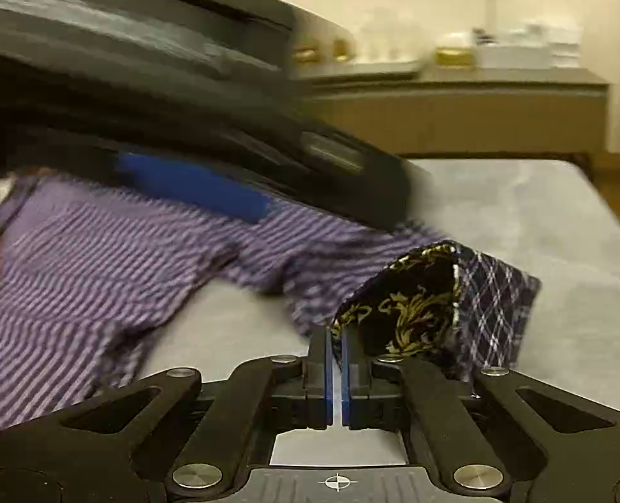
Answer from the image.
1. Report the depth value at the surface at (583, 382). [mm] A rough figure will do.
About 228 mm.
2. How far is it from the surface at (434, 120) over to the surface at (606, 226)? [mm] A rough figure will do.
About 1118 mm.
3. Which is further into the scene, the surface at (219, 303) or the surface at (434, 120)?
The surface at (434, 120).
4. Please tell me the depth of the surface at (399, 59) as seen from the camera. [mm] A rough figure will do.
About 1557 mm.
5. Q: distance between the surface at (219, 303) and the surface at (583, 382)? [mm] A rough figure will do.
About 250 mm.
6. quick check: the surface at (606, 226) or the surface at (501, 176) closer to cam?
The surface at (606, 226).
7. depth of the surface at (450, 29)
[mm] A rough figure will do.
About 1573 mm.
